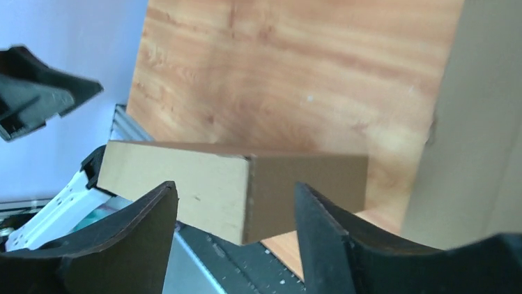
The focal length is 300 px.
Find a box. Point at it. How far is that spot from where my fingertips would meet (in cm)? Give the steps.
Where the fingertips would meet: at (222, 189), depth ≈ 14.9 cm
Box: at (221, 186), depth ≈ 21.5 cm
Ahead = object depth − fingertip depth = 21.5 − 14.9 = 6.6 cm
Right of the fingertips ≈ -0.3 cm
Down from the fingertips ≈ 0.6 cm
Total distance = √(ahead² + right² + down²) = √(6.6² + (-0.3)² + 0.6²) = 6.6 cm
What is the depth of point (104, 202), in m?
0.543
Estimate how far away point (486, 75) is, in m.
0.247
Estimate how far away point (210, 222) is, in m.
0.219
